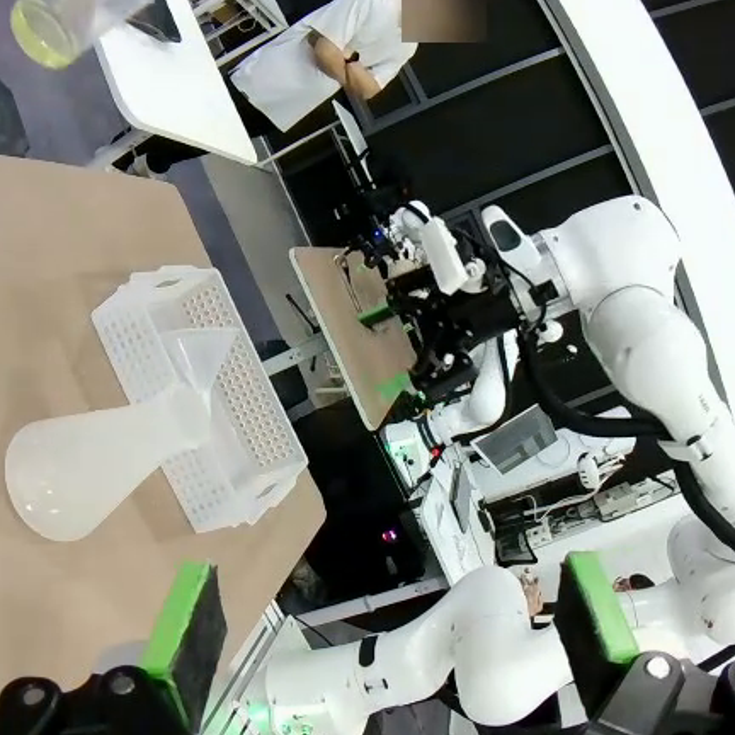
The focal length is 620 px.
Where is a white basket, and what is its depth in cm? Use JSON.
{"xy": [250, 434], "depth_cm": 80.2}
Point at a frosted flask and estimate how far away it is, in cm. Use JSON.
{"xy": [80, 473], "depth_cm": 39.8}
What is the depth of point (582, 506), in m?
4.506
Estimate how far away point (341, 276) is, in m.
2.121
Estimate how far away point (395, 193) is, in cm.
401.5
